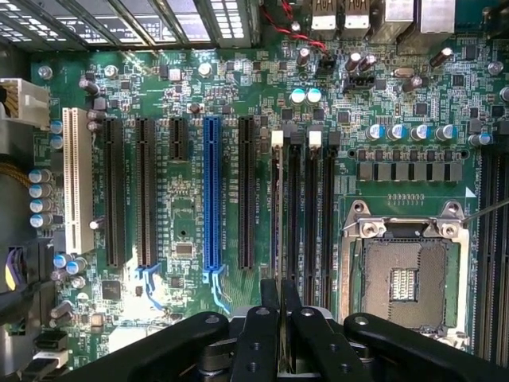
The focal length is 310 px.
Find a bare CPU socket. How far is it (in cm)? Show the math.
Position in the image: (404, 278)
Edge pixels: (362, 281), (445, 284)
Span in pixels = sqrt((445 - 362)^2 + (284 - 281)^2) = 83 px
Real span ≈ 5.0 cm
Distance = focal length * real span / span in pixels = 310 * 5.0 / 83 = 18.7 cm
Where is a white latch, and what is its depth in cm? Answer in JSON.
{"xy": [277, 136], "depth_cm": 17.0}
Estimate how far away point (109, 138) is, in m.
0.183
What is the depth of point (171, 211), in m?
0.194
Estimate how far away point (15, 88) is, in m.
0.169
